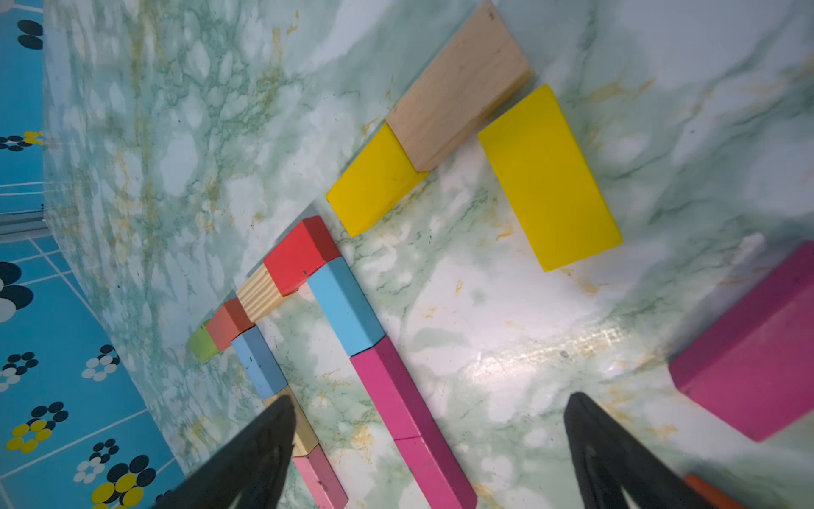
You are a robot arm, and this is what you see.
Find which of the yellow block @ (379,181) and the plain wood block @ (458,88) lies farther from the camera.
the yellow block
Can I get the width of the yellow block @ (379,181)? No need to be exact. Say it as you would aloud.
three centimetres
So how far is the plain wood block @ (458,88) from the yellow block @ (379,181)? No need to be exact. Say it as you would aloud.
five centimetres
